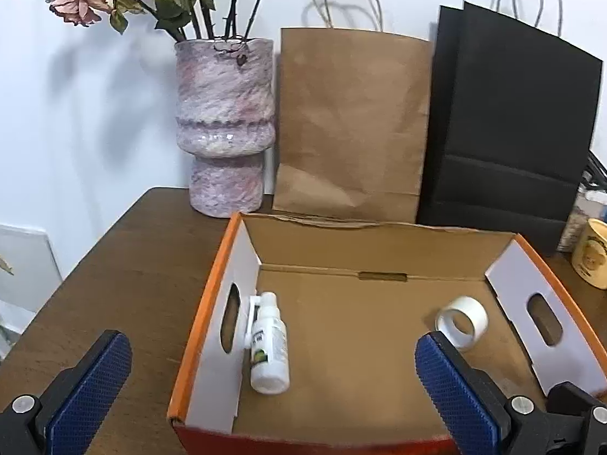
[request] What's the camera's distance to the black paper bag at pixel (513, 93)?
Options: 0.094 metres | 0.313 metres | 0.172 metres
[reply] 0.313 metres
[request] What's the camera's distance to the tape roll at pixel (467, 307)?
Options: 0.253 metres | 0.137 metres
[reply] 0.253 metres
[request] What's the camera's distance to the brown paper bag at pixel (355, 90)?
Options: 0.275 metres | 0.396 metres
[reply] 0.396 metres
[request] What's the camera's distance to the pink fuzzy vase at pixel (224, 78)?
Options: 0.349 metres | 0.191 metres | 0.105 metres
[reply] 0.349 metres
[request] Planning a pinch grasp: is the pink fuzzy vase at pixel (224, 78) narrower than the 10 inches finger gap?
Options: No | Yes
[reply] Yes
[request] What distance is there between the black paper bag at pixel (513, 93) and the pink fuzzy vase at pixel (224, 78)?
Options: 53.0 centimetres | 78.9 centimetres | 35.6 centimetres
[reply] 35.6 centimetres
